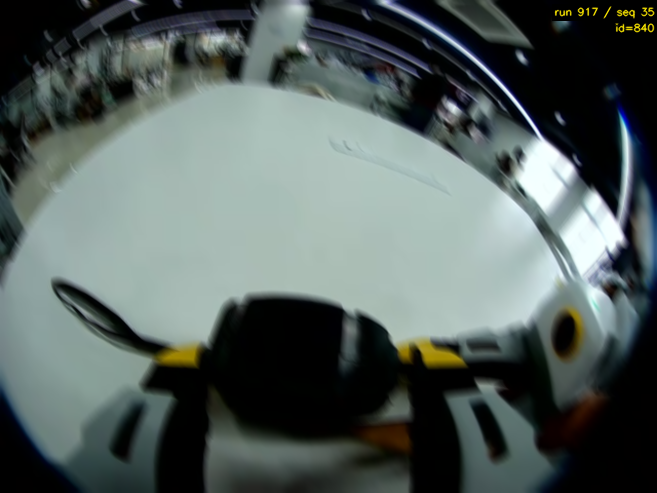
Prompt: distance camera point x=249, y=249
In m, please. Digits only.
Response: 0.178

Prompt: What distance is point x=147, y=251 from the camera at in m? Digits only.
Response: 0.141

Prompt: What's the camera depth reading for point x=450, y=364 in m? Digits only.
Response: 0.076

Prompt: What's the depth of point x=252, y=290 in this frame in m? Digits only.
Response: 0.155

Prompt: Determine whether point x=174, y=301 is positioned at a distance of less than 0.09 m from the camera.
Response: Nope

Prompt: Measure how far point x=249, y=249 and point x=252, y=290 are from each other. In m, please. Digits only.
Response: 0.039

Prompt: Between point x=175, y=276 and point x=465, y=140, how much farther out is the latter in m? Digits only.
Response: 1.208

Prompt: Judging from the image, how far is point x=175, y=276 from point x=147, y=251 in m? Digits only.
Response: 0.041

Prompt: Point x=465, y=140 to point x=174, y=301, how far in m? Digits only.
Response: 2.056

